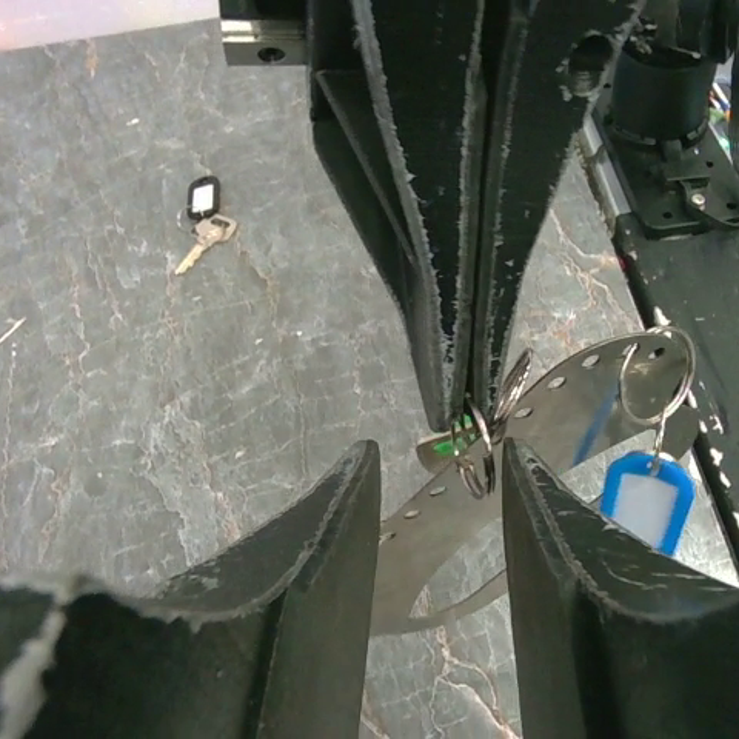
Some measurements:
Prompt: Quick one: lateral offset from the jaws to the blue-tagged key at (647, 496) in millimetres?
Response: right 51mm

Prompt: Find the distance between the blue-tagged key at (647, 496) and the camera. Measure in millimetres.
Response: 164mm

